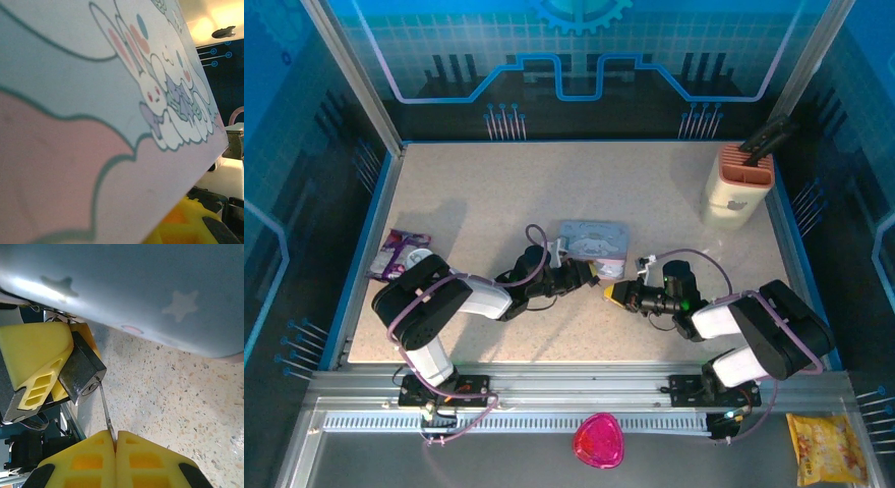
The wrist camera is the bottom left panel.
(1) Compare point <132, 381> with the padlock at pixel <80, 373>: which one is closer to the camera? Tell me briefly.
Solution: The padlock at pixel <80, 373> is closest.
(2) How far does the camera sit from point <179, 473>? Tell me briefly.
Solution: Around 5.9 centimetres.
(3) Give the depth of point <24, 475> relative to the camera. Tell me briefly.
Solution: Looks like 38.6 centimetres.
